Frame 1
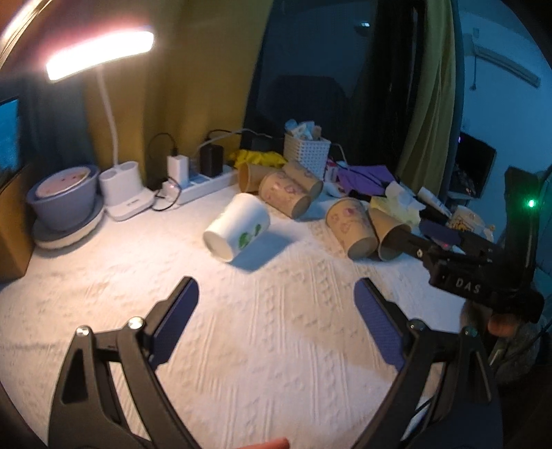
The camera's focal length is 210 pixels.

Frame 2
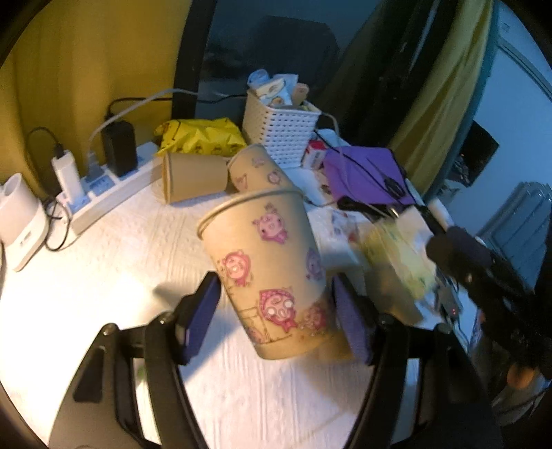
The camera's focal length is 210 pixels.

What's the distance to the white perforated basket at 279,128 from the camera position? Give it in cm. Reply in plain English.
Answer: The white perforated basket at 279,128 appears at a camera distance of 30 cm.
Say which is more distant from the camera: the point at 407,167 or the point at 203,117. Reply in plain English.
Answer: Between the point at 407,167 and the point at 203,117, the one lying at greater depth is the point at 407,167.
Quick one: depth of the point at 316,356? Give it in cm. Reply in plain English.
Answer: In camera coordinates, the point at 316,356 has a depth of 19 cm.
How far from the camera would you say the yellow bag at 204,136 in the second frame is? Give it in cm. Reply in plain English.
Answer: From where the picture was taken, the yellow bag at 204,136 in the second frame is about 27 cm away.
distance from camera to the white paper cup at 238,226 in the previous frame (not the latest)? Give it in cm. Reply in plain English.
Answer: The distance from the camera to the white paper cup at 238,226 in the previous frame (not the latest) comes out to 27 cm.
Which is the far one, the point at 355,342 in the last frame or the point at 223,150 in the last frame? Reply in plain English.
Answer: Of the two, the point at 355,342 in the last frame and the point at 223,150 in the last frame, the farther is the point at 223,150 in the last frame.
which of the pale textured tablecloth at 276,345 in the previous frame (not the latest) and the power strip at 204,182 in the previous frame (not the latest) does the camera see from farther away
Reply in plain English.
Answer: Seen from the camera, of the pale textured tablecloth at 276,345 in the previous frame (not the latest) and the power strip at 204,182 in the previous frame (not the latest) the further one is the power strip.
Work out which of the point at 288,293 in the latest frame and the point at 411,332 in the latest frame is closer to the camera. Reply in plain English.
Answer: Weighing the point at 288,293 in the latest frame against the point at 411,332 in the latest frame for camera distance, the nearer is the point at 411,332 in the latest frame.
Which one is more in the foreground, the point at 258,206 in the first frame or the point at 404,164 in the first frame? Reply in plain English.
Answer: Comparing how far the point at 258,206 in the first frame and the point at 404,164 in the first frame are from the camera, the nearer is the point at 258,206 in the first frame.
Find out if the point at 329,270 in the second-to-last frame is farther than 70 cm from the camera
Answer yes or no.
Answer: No.
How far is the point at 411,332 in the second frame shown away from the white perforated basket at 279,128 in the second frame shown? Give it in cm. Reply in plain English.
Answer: The point at 411,332 in the second frame shown and the white perforated basket at 279,128 in the second frame shown are 31 cm apart.
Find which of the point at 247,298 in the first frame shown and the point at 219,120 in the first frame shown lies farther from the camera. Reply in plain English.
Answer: Comparing how far the point at 247,298 in the first frame shown and the point at 219,120 in the first frame shown are from the camera, the farther is the point at 219,120 in the first frame shown.
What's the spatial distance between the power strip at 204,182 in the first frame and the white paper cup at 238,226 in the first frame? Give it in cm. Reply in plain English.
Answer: The white paper cup at 238,226 in the first frame lies at a distance from the power strip at 204,182 in the first frame of about 21 cm.
